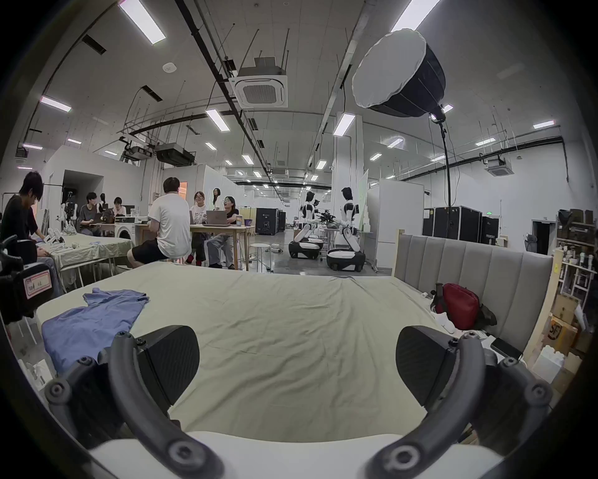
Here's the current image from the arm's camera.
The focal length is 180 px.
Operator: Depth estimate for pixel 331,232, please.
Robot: 4.17 m
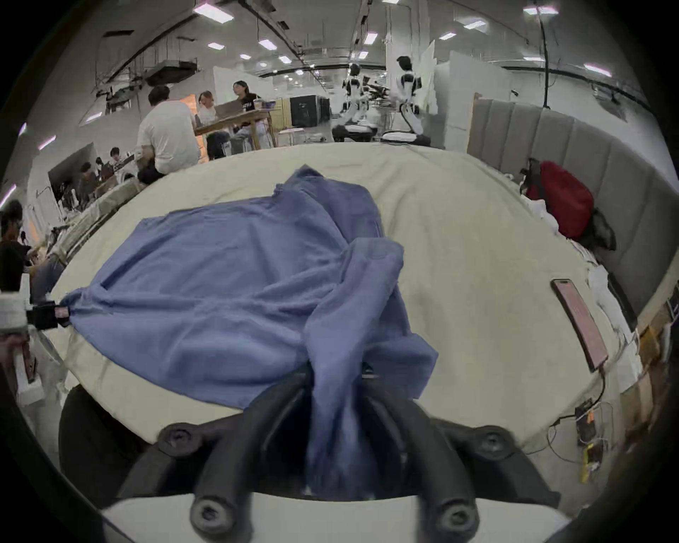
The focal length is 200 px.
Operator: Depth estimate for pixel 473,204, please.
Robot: 0.37 m
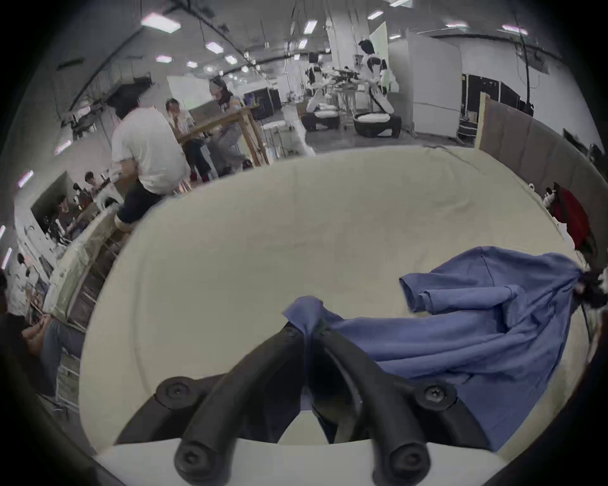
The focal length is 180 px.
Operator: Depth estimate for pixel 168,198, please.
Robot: 0.78 m
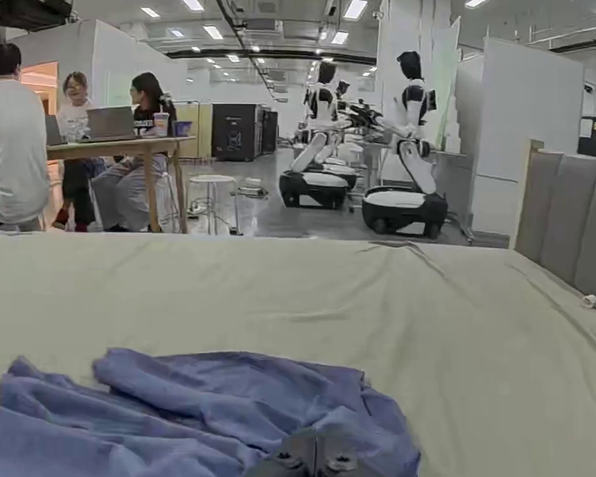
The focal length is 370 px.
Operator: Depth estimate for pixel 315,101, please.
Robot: 3.53 m
